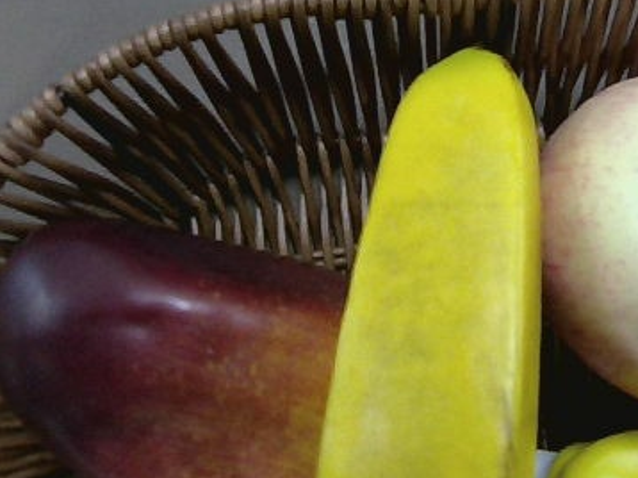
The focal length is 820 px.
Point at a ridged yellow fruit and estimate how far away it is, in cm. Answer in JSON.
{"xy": [426, 455], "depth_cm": 14.1}
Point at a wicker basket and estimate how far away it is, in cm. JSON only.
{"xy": [232, 122], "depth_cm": 21.7}
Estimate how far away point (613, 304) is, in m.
0.166
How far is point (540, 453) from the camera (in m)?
0.208
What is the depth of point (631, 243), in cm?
16.3
